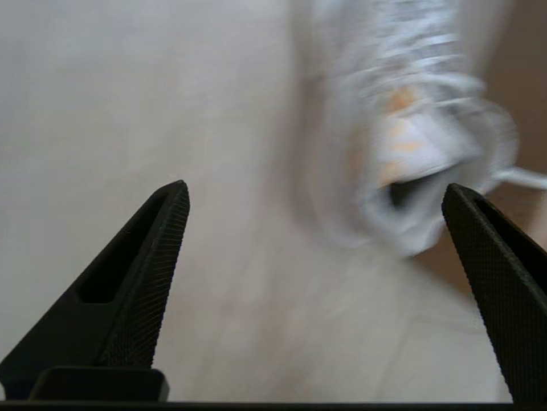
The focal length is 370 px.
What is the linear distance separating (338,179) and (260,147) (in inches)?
3.07

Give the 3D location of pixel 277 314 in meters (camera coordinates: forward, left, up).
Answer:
(0.363, -0.004, -0.107)

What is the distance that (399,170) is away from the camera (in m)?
0.243

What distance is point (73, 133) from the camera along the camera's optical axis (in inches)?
11.01

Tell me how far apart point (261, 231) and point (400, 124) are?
153 millimetres

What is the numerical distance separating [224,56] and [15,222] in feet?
0.668

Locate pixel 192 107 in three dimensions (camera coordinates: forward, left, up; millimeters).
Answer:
(293, 63, 77)

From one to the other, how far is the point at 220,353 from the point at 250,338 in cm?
3.2

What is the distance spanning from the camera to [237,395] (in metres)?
0.370

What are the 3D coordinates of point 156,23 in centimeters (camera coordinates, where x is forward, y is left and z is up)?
(27.4, 8.5, 13.3)

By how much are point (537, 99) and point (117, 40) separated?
0.314 meters

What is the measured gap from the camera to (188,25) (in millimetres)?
279

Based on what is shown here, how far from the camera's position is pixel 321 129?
32.0 centimetres

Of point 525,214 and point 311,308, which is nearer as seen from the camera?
point 525,214

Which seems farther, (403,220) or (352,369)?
(352,369)

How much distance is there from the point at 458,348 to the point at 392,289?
0.128 m

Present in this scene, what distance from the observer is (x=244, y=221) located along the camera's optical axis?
327 mm

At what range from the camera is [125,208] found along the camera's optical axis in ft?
0.989

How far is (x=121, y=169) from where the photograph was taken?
293mm

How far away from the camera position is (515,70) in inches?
11.76
